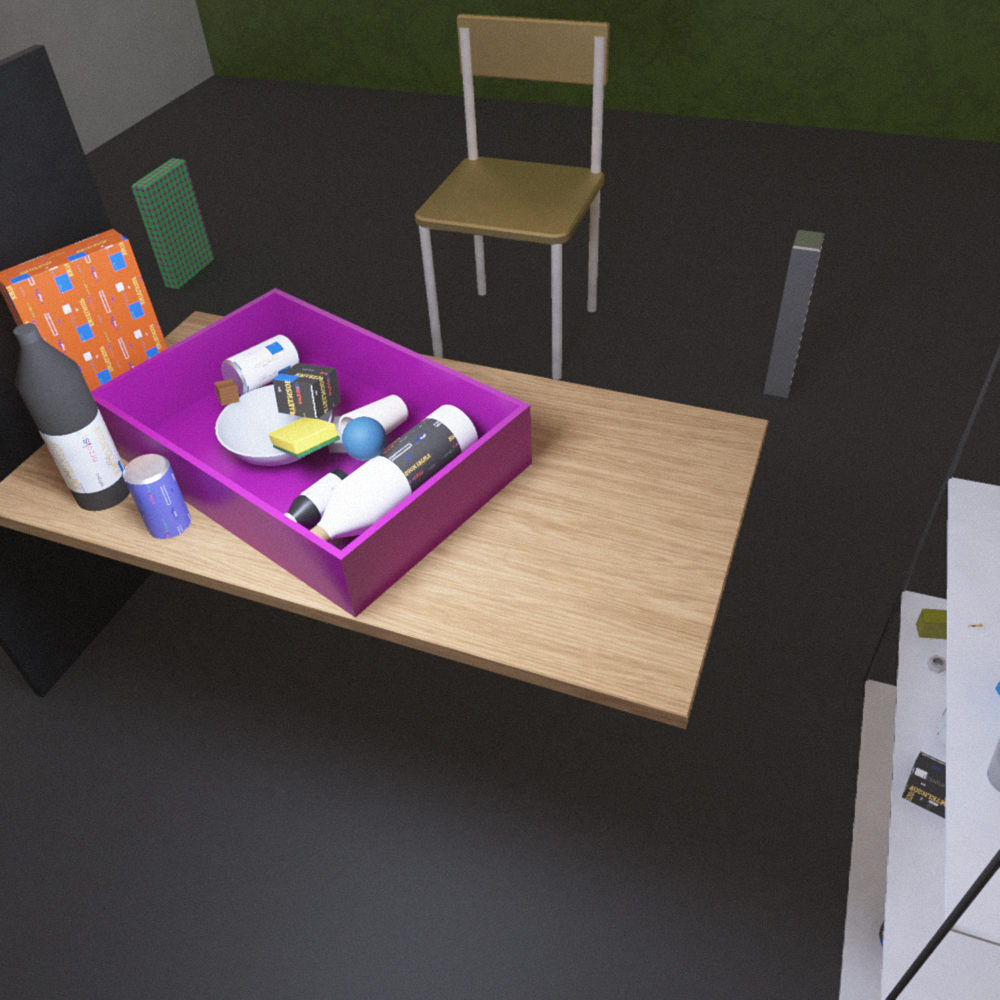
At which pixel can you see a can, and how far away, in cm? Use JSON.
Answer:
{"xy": [260, 363], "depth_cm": 152.0}

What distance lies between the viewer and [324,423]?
1.383 metres

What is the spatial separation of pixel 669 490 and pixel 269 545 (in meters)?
0.612

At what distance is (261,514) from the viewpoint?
124.3cm

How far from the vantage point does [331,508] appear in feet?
4.244

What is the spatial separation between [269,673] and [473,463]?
2.846 ft

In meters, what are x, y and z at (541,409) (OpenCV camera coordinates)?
(0.072, -0.158, 1.553)

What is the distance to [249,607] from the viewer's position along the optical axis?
2.049 metres

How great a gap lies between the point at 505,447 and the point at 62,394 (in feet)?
2.108

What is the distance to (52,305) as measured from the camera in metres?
1.379

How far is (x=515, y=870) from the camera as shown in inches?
62.32

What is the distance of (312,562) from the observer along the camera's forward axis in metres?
1.222

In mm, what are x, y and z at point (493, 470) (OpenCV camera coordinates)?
(-10, -45, 1365)

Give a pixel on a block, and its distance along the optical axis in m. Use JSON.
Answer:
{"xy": [227, 392], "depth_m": 1.485}

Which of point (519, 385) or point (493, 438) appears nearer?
point (493, 438)

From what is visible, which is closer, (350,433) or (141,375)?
(350,433)

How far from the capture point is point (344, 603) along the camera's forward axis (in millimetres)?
1232

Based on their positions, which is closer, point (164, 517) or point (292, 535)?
point (292, 535)

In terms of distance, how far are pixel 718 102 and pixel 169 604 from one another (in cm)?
322.6
